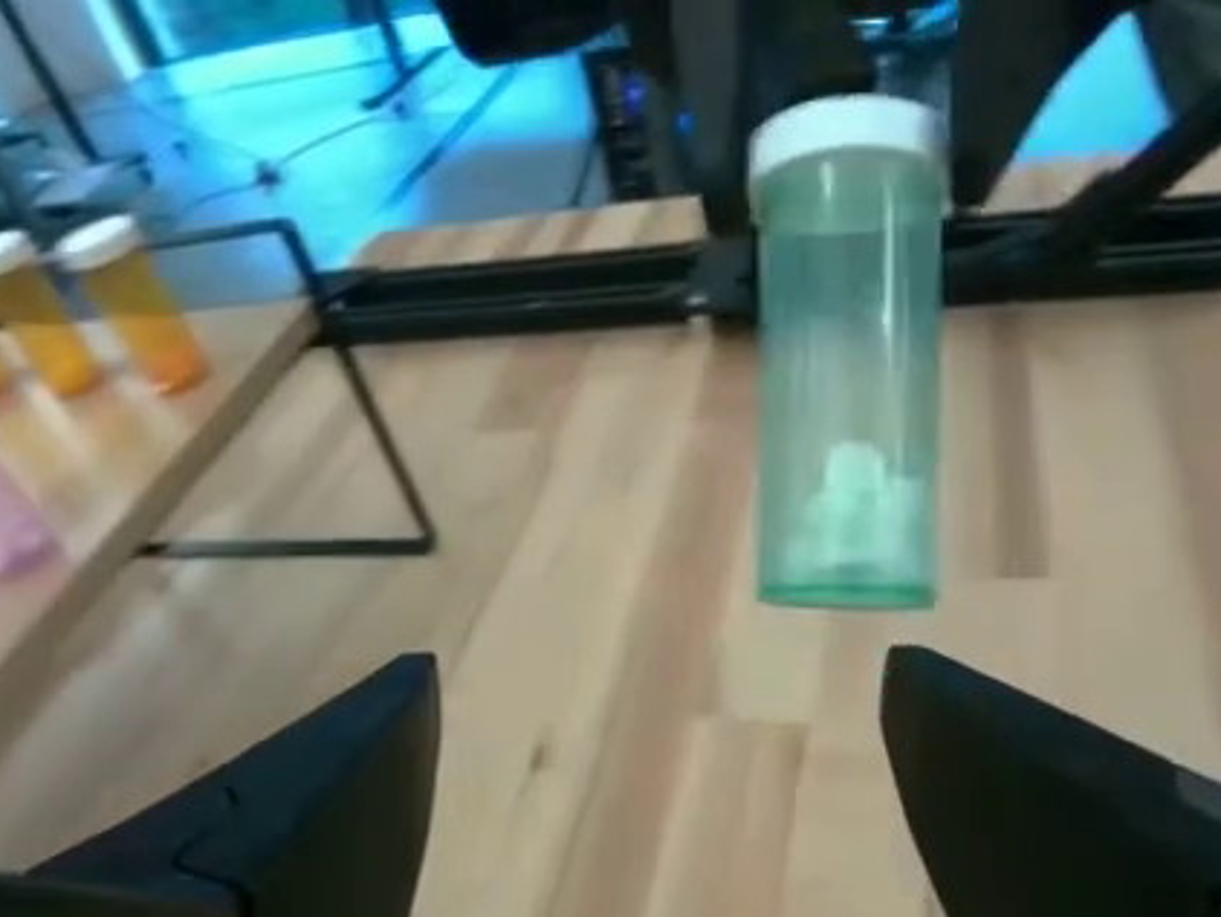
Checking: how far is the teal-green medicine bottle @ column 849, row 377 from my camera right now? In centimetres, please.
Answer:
11.3 cm
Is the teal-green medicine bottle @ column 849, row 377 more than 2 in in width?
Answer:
no
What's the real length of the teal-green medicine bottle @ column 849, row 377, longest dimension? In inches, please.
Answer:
2.5 in
